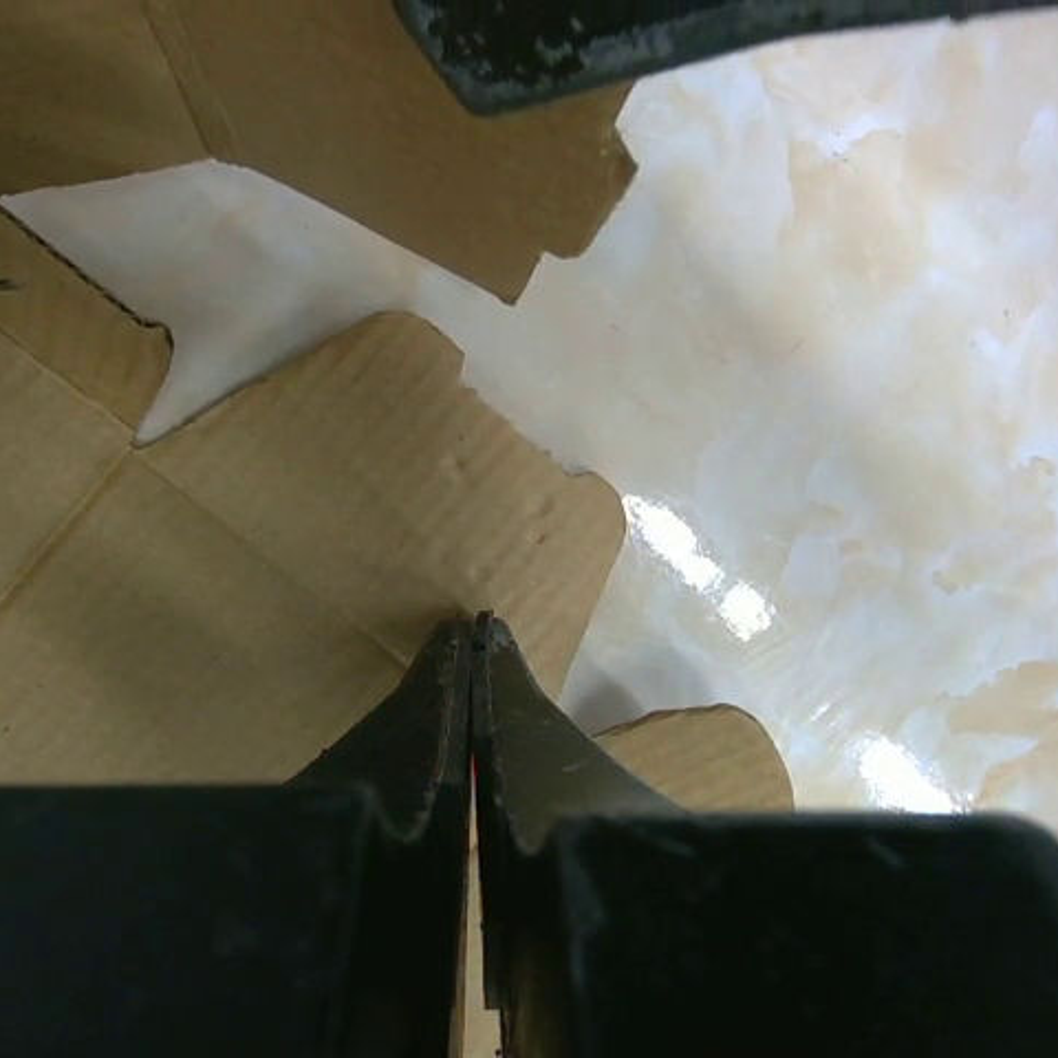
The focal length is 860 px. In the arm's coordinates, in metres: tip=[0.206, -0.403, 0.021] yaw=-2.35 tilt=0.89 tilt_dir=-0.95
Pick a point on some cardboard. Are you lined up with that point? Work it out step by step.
Cardboard: at (283, 82)
Going straight down, the gripper lands at: (466, 636)
Error right in the picture ≈ -0.031 m
Error up in the picture ≈ 0.066 m
Picture right, in the arm's axes = (cos(yaw), sin(yaw)) = (cos(-2.35), sin(-2.35)) = (-0.703, -0.711)
Picture up, in the arm's axes = (-sin(yaw), cos(yaw)) = (0.711, -0.703)
Move = error right · picture right + error up · picture up = -0.031 · (-0.703, -0.711) + 0.066 · (0.711, -0.703) = (0.069, -0.024) m
New position = tip + move = (0.206, -0.403) + (0.069, -0.024) = (0.275, -0.427) m
Length of the move = √(0.069² + (-0.024)²) = 0.073 m
Lined up (within 0.02 m)? 0.073 ≥ 0.02, so no
